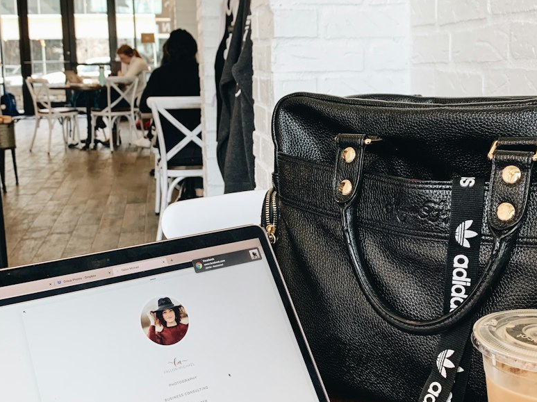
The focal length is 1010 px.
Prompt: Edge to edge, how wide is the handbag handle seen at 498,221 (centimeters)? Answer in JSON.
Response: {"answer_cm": 15.5}

